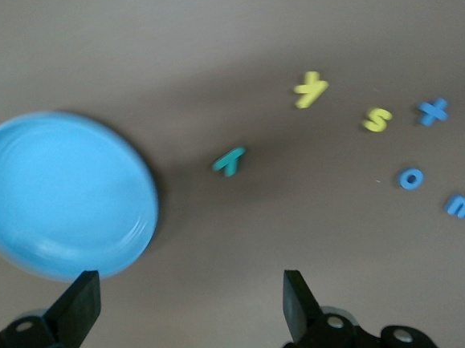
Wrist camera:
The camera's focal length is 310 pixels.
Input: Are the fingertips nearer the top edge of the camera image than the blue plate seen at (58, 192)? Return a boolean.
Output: False
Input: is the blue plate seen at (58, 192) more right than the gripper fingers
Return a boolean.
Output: False
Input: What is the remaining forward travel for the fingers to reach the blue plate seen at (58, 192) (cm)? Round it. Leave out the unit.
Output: 18
